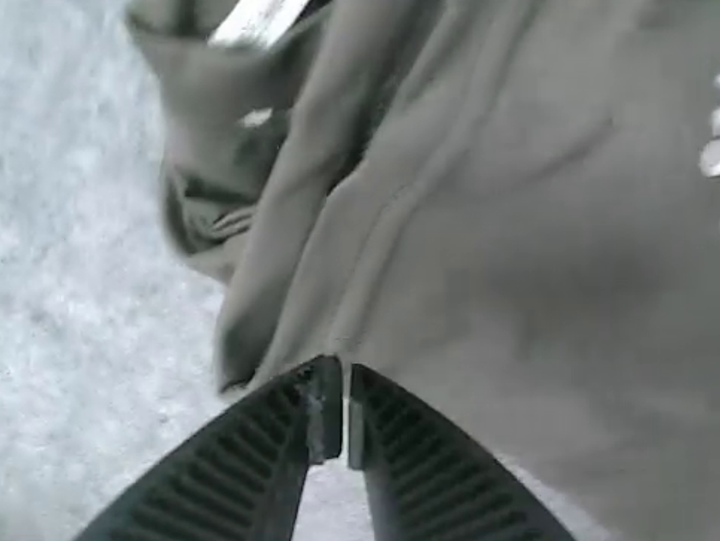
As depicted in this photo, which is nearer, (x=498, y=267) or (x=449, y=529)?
(x=449, y=529)

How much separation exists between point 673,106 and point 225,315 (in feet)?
0.385

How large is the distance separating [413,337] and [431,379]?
13 mm

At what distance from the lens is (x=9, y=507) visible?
242 millimetres

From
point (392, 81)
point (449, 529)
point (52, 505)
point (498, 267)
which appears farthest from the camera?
point (52, 505)

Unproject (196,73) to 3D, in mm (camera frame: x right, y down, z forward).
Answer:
(-35, -42, 144)

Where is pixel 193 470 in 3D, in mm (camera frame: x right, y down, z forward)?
(-24, 29, 98)

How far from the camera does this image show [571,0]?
0.137 m

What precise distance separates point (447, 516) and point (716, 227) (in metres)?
0.110

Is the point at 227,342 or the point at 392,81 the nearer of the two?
the point at 392,81

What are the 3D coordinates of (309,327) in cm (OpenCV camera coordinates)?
(-1.3, 1.5, 17.5)

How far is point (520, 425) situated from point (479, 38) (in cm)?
10.3

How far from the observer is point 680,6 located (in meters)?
0.135

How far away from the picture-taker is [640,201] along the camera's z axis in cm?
15.1

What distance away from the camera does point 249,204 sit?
161mm

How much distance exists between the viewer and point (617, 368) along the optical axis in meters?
0.174

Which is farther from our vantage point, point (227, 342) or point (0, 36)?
point (227, 342)

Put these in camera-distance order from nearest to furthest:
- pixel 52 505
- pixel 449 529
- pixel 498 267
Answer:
pixel 449 529, pixel 498 267, pixel 52 505

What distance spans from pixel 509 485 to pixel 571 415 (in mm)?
92

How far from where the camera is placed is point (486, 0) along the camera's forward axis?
134 mm

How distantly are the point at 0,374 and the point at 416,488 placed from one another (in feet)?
0.528

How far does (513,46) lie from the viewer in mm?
139

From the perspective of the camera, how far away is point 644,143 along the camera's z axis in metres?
0.145
